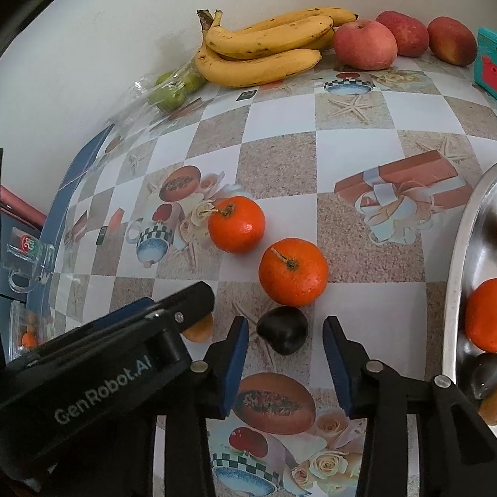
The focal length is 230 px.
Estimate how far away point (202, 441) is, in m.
0.04
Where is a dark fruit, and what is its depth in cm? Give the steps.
Pixel: (283, 327)
Opposite edges: (268, 311), (302, 345)
Size in the image = √((302 - 268)² + (345 - 311)²) = 48 px
Physical size ≈ 2.5 cm
Distance = focal length · physical size / size in the image = 230 · 2.5 / 48 = 12.0 cm
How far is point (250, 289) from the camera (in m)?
0.15
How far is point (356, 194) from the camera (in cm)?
14.4
